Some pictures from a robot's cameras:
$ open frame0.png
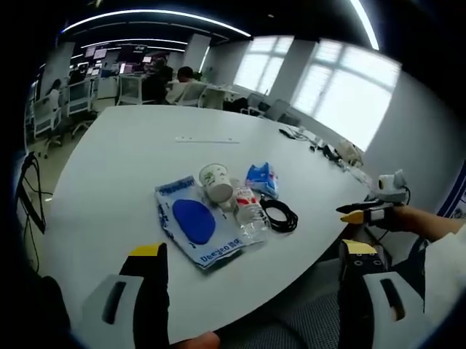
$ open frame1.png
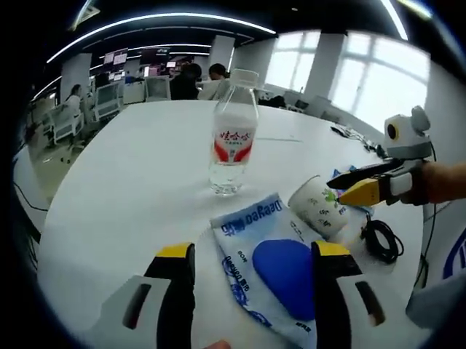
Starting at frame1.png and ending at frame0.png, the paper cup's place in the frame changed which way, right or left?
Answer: left
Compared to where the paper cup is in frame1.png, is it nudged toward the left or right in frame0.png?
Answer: left
